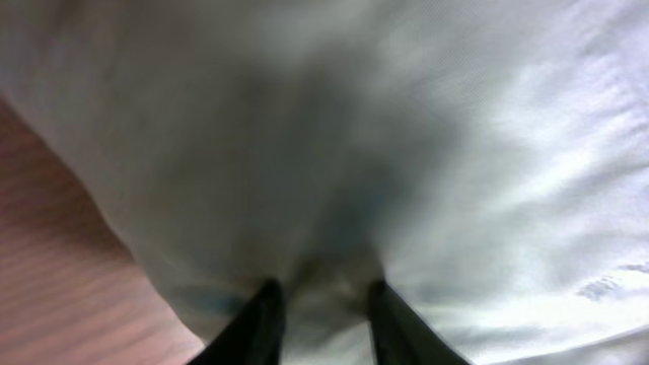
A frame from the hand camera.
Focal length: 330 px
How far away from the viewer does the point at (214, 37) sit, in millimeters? 92 mm from the camera.
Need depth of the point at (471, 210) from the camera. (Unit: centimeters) Somewhere near 11.2 cm.
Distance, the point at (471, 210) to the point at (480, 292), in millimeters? Close to 31 mm.
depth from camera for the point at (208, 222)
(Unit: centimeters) The point at (208, 222) sits about 10.5 cm away.
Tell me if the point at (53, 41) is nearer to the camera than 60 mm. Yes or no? No.
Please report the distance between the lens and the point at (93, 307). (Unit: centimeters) About 11.1 cm from the camera.
